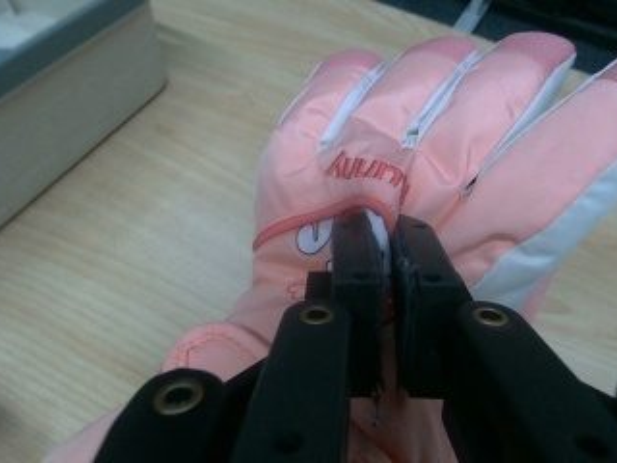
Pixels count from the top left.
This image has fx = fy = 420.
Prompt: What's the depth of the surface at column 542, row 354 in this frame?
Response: approximately 5.8 cm

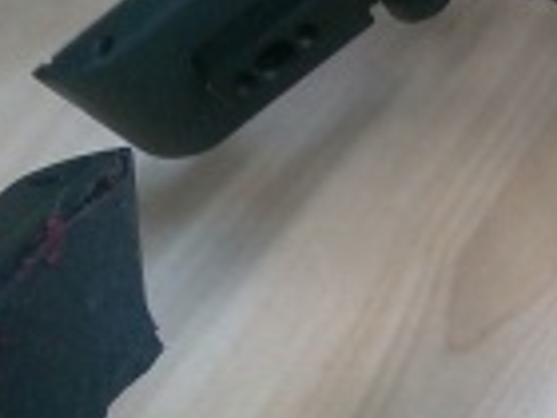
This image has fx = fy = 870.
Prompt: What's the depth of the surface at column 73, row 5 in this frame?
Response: approximately 24.5 cm

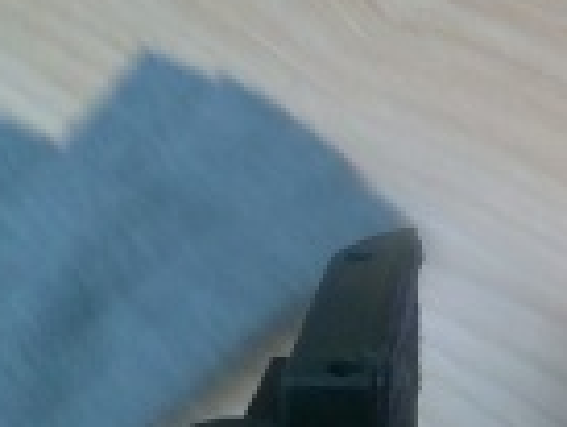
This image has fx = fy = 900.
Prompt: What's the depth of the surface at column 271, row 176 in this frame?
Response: approximately 21.6 cm

